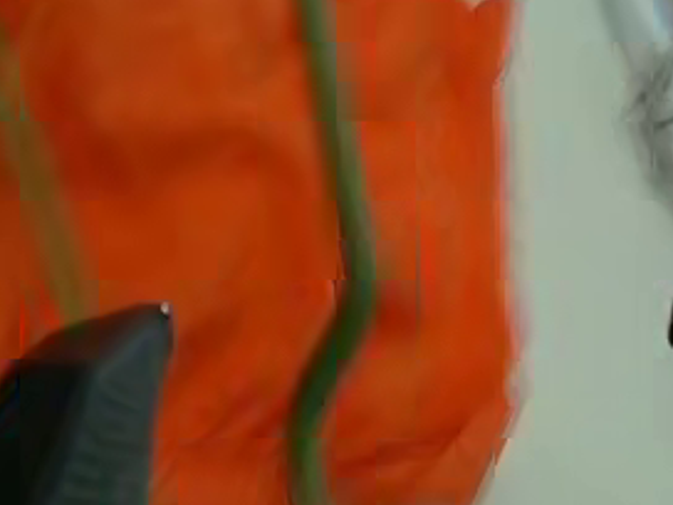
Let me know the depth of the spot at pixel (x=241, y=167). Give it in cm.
approximately 26.9 cm
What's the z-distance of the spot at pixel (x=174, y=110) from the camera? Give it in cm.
approximately 25.9 cm
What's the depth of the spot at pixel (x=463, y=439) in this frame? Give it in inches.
approximately 11.3 in
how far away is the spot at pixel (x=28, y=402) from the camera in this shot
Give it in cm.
approximately 7.5 cm
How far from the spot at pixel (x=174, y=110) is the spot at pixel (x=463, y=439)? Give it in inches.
approximately 5.0 in
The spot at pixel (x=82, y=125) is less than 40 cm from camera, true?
yes
